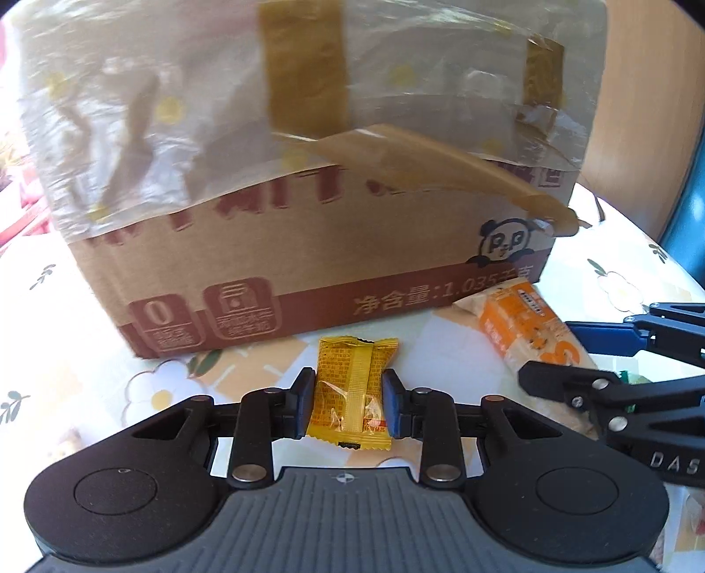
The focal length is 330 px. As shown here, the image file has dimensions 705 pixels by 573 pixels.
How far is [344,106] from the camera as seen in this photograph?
0.106m

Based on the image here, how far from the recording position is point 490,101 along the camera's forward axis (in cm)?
11.4

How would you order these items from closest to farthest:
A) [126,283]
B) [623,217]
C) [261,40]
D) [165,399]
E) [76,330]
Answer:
[261,40], [126,283], [165,399], [76,330], [623,217]

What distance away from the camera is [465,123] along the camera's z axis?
0.394 feet

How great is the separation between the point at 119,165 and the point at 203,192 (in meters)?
0.038

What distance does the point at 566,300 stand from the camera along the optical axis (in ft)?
0.699

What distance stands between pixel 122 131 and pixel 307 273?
4.25 inches

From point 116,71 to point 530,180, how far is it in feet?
0.644

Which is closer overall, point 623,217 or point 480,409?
point 480,409

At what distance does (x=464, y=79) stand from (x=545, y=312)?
0.132 meters

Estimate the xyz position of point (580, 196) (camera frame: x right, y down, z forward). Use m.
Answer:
(0.315, -0.137, 0.349)

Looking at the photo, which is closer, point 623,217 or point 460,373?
point 460,373

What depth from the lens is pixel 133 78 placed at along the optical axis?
0.248 feet

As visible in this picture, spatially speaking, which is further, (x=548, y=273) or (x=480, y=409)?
(x=548, y=273)

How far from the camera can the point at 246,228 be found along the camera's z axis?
0.135 m

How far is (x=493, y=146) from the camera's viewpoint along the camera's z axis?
0.130 m

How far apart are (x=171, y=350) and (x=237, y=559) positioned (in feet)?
0.536

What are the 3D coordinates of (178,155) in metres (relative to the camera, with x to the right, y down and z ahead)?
(-0.061, -0.052, 0.101)

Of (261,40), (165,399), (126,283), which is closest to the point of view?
(261,40)

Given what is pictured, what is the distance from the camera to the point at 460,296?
205 mm

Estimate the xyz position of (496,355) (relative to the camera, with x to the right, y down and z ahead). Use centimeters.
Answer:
(9.0, 3.5, 18.3)

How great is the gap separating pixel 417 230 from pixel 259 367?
11.4 centimetres

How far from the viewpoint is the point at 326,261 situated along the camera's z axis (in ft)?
0.520
